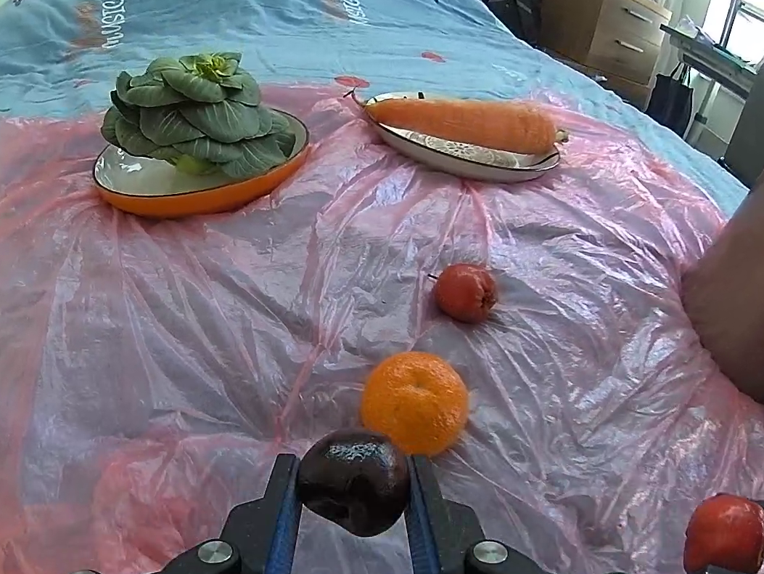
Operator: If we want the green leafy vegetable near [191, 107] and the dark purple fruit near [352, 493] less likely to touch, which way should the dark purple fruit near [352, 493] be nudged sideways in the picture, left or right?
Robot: Right
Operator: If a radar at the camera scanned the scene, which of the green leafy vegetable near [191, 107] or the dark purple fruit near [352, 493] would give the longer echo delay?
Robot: The green leafy vegetable
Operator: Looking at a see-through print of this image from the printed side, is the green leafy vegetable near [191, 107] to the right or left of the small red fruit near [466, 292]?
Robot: Left
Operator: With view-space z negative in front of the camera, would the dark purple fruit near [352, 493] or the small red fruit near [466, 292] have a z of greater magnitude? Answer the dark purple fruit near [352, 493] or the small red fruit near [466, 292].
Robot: The small red fruit
